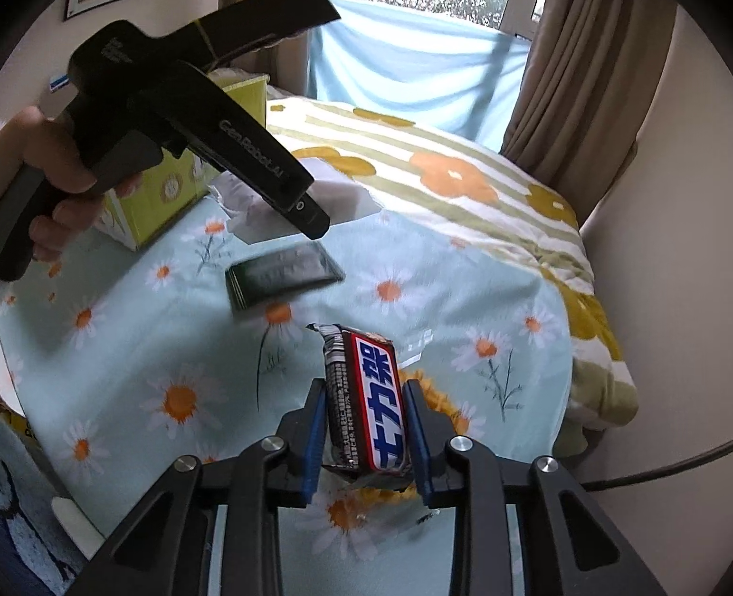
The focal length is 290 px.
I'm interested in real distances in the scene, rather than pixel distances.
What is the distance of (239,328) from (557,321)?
11.46 inches

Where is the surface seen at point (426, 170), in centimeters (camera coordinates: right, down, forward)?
(17.0, -36.5, 76.4)

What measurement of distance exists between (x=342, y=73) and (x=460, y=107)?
2.004 feet

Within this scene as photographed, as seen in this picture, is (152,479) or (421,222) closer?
(152,479)

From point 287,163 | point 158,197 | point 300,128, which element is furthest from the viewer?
point 300,128

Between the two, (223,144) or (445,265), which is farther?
(445,265)

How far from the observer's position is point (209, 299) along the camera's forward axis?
21.1cm

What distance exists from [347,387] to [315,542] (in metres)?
0.115

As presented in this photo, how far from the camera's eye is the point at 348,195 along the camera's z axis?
16.8cm

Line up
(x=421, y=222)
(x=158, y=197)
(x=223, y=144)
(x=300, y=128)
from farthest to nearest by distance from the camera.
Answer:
(x=300, y=128)
(x=421, y=222)
(x=158, y=197)
(x=223, y=144)

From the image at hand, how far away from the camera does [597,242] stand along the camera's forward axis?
87.9 cm

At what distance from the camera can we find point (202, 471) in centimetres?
6.2

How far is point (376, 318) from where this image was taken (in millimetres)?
228

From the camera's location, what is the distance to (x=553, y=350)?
225 millimetres

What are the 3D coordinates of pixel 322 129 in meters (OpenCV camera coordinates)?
(-0.143, -0.565, 0.851)

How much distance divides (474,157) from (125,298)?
1.024 m

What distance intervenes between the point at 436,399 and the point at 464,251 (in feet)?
0.605

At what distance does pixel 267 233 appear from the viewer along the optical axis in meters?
0.154

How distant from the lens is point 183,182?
9.33 inches

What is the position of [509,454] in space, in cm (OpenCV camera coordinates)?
(10.5, 11.2, 17.2)

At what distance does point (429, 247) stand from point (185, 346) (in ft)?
0.788

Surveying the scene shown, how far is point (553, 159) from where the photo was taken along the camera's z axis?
962 mm

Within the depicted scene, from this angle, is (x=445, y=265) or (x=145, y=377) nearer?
(x=145, y=377)
